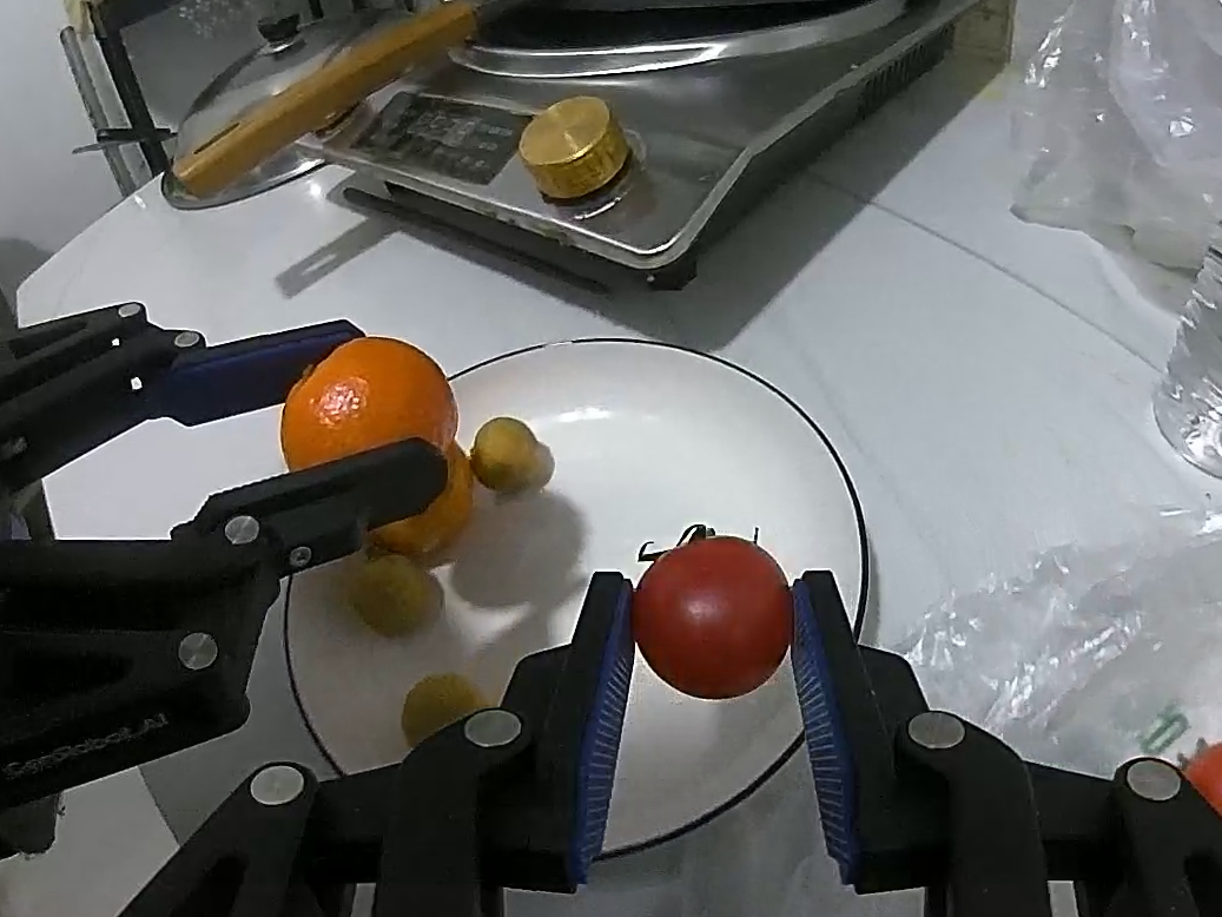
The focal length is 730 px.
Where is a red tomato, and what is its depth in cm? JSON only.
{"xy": [715, 618], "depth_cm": 11.1}
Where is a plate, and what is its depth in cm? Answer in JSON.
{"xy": [816, 456], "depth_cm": 21.9}
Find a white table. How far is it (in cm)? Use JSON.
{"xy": [957, 291], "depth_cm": 31.5}
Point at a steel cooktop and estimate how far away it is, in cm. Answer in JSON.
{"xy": [721, 150], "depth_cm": 26.5}
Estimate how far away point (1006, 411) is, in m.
0.264
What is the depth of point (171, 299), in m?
0.389
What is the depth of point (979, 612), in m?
0.199
